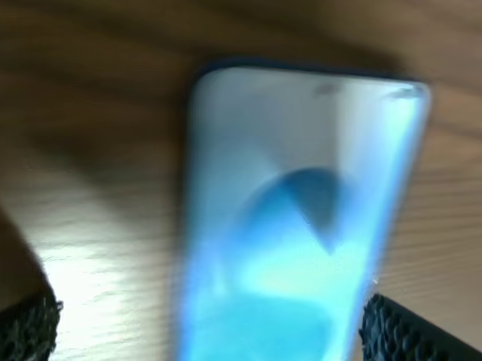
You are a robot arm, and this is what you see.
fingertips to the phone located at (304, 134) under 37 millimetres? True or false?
false
